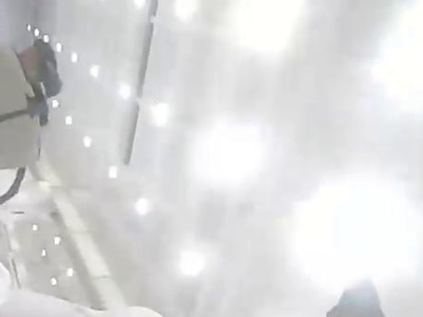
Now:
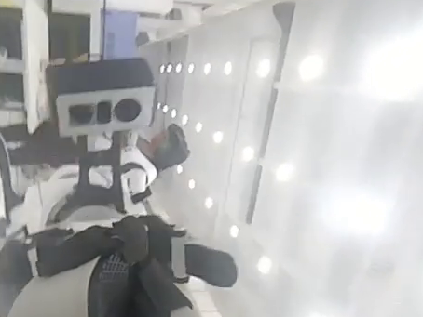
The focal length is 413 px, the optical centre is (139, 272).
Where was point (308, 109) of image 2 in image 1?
[183, 49]
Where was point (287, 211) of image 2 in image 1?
[163, 153]
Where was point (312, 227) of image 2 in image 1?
[185, 170]
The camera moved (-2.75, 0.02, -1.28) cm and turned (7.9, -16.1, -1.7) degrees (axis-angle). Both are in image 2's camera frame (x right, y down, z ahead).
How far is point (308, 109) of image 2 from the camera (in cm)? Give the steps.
Same point in image 1: (183, 49)
Lens distortion: small
Without the rotation = (183, 49) rotated by (-7.9, 16.1, 1.7) degrees = (307, 108)
Disparity in x = 307 - 308 = -1 px, too small to triangulate
Depth ~ 565.6 cm
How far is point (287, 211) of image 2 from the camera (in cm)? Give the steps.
Same point in image 1: (163, 153)
Lens distortion: small
Without the rotation = (163, 153) rotated by (-7.9, 16.1, 1.7) degrees = (285, 210)
Disparity in x = 285 - 287 = -2 px, too small to triangulate
Depth ~ 600.4 cm
